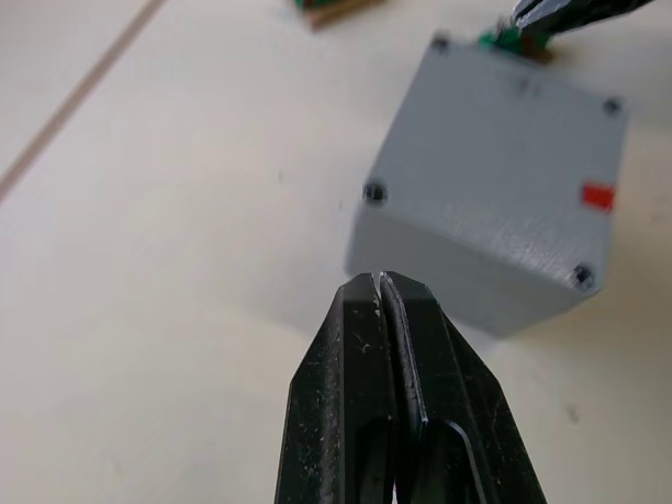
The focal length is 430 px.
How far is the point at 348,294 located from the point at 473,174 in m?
0.065

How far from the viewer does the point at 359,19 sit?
22.0 cm

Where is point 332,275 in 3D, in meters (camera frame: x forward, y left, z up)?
(0.159, 0.001, -0.009)

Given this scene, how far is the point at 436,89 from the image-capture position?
0.138 meters

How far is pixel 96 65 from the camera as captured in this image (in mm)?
193

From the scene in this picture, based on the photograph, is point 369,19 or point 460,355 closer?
point 460,355

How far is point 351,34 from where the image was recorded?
21.5 cm

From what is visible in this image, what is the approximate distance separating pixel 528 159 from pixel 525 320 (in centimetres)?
4.9

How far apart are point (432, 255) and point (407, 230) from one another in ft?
0.041

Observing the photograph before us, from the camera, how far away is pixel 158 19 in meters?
0.209

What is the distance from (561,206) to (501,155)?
2.2 centimetres

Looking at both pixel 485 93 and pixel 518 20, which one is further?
pixel 518 20

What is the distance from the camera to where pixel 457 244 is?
0.380 feet

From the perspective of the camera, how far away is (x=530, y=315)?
0.131m

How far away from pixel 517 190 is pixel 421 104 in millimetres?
40

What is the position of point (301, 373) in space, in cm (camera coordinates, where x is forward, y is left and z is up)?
(6.5, 0.5, -1.8)

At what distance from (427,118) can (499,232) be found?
4.2 cm

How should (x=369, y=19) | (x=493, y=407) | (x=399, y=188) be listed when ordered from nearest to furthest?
(x=493, y=407) < (x=399, y=188) < (x=369, y=19)

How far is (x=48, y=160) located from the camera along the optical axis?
0.563ft

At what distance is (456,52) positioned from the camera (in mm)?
146

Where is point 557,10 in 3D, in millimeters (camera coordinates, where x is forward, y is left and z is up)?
(156, -81, 88)

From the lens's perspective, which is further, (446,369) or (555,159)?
(555,159)

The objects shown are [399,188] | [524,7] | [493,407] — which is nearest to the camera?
[493,407]
